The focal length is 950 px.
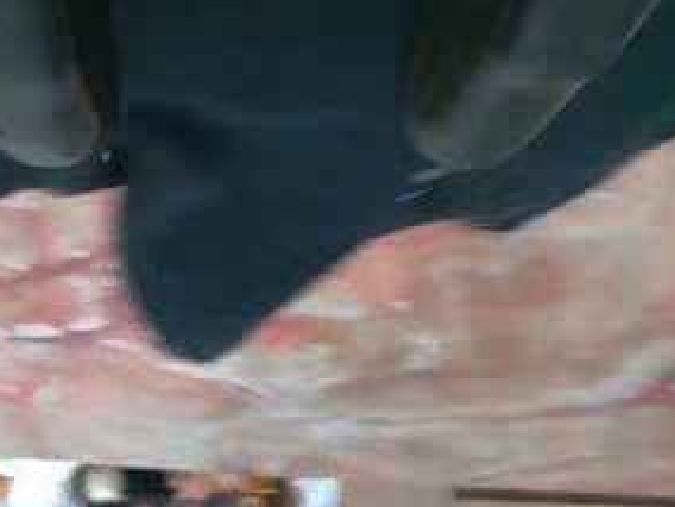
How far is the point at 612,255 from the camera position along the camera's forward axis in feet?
1.318

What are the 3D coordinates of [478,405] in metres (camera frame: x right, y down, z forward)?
(0.085, 0.092, 0.591)

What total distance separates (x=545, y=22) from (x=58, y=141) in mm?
45

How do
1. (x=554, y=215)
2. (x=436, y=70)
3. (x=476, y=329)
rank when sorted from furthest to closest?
1. (x=476, y=329)
2. (x=554, y=215)
3. (x=436, y=70)

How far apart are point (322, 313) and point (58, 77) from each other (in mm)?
370

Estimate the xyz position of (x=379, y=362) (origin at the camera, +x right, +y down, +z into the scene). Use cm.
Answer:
(2.1, 5.8, 50.9)

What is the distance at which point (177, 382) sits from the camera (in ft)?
1.715

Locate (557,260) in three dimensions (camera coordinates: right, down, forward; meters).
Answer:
(0.090, 0.003, 0.402)

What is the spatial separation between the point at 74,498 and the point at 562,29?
1408 millimetres

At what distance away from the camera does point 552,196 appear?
0.344 metres

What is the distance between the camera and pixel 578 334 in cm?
48.7

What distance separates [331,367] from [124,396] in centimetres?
12.5

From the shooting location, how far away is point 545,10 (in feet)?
0.229

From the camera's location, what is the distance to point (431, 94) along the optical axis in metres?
0.094

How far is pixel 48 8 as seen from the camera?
65mm

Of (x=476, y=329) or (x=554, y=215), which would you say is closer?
(x=554, y=215)

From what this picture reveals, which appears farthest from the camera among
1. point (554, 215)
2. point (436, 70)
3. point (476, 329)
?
point (476, 329)

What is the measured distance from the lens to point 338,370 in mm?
518

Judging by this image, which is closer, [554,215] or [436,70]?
[436,70]

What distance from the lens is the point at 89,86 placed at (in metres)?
0.082

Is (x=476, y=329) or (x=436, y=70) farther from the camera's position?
(x=476, y=329)

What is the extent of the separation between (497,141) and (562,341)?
0.420 meters

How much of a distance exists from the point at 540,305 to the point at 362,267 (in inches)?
4.01
